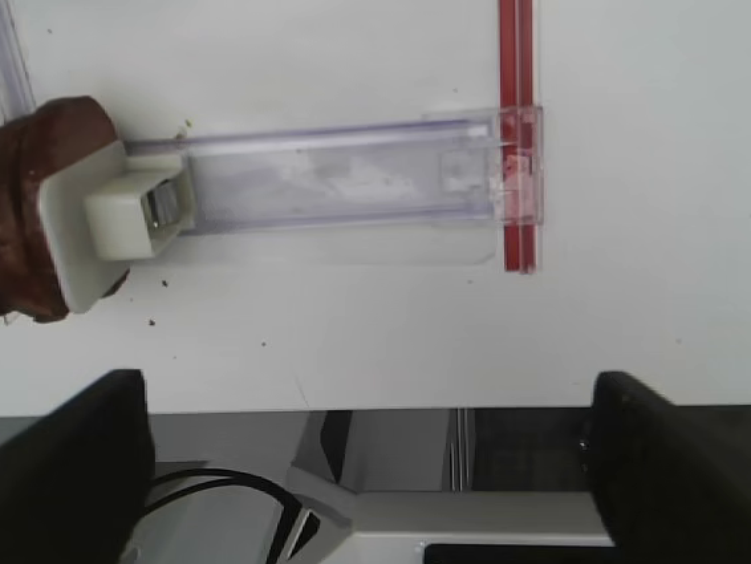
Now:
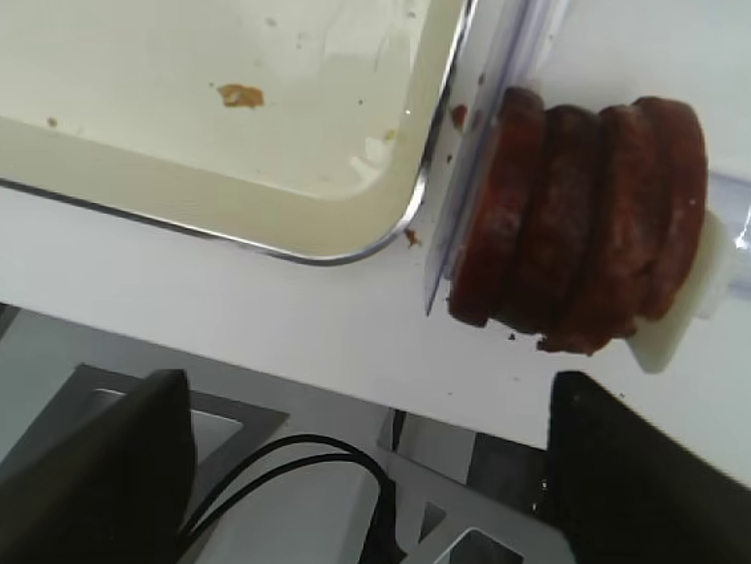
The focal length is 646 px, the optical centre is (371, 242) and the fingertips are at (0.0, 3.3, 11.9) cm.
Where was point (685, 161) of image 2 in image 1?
[30, 143]
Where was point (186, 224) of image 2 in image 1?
out of view
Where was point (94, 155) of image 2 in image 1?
out of view
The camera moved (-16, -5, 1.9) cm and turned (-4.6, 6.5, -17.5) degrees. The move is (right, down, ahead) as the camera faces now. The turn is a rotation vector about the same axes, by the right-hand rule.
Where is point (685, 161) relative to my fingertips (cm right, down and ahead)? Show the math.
Same point in image 1: (30, 143)
Lens distortion: small
With the camera's turn undone = (30, 143) rotated by (4.6, -6.5, 17.5) degrees = (-19, -38)
Parallax in x = -19 - 685 = -704 px
Pixels from centre = -19 - 371 = -390 px
Depth = (focal length · move right - pixels from centre · move ahead) / parallax = (646 · (-16) - (-390) · 1.9) / (-704) = (-10336 - (-741)) / (-704) = -9595 / (-704) = 13.6 cm
Right of the camera = (x - centre x) · depth / focal length = (685 - 371) · 13.6 / 646 = 6.6 cm
Down from the camera = (y - centre y) · depth / focal length = (161 - 242) · 13.6 / 646 = -1.7 cm
Offset = (right, down, depth) - fingertips = (6.6, -1.7, 13.6) - (0.0, 3.3, 11.9) = (6.6, -5.0, 1.7) cm
Between the fingers? no
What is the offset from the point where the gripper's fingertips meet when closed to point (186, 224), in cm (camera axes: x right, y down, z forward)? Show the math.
Same point in image 1: out of view, so can't triangulate
Depth ≈ 18.5 cm
Right of the camera = (x - centre x) · depth / focal length = (186 - 371) · 18.5 / 646 = -5.3 cm
Down from the camera = (y - centre y) · depth / focal length = (224 - 242) · 18.5 / 646 = -0.5 cm
Offset = (right, down, depth) - fingertips = (-5.3, -0.5, 18.5) - (0.0, 3.3, 11.9) = (-5.3, -3.8, 6.6) cm
Between the fingers? no
